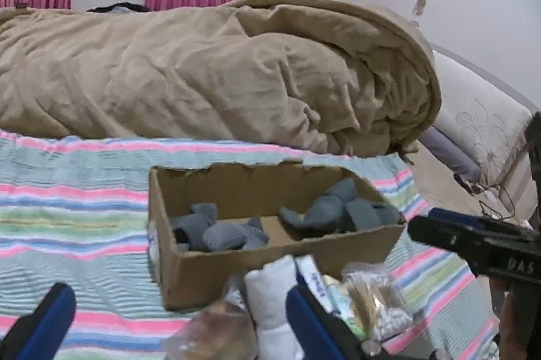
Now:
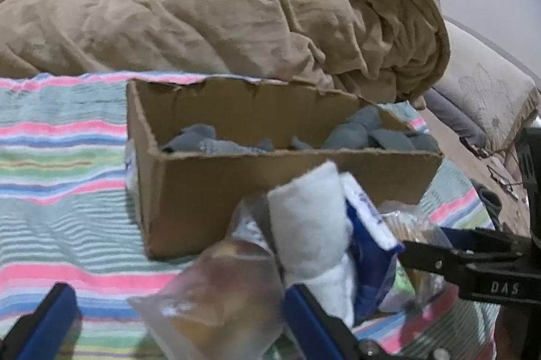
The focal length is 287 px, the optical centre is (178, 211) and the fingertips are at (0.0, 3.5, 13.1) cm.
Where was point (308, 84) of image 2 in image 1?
[297, 162]
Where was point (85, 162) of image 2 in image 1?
[113, 225]
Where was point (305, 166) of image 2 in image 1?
[273, 255]
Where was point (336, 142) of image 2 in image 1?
[315, 214]
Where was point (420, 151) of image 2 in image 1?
[378, 227]
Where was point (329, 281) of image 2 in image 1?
[284, 331]
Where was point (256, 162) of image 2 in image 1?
[240, 255]
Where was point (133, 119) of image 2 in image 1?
[154, 207]
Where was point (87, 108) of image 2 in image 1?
[113, 175]
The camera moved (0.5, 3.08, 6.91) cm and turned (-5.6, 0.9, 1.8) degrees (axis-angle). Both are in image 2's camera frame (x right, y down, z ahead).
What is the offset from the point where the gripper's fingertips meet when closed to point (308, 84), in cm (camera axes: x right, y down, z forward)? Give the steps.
Same point in image 1: (297, 162)
Lens distortion: too large to triangulate
Estimated depth ≈ 23.3 cm
Right of the camera ≈ 12.4 cm
Down from the camera ≈ -12.1 cm
From the fingertips = (right, down, depth) - fingertips = (12.4, -12.1, 23.3) - (0.0, 3.5, 13.1) = (12.4, -15.6, 10.2) cm
Between the fingers? no
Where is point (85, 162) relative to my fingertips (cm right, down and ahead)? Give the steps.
Same point in image 1: (113, 225)
Lens distortion: too large to triangulate
Estimated depth ≈ 23.9 cm
Right of the camera ≈ -8.1 cm
Down from the camera ≈ -4.3 cm
From the fingertips = (right, down, depth) - fingertips = (-8.1, -4.3, 23.9) - (0.0, 3.5, 13.1) = (-8.1, -7.8, 10.8) cm
Between the fingers? no
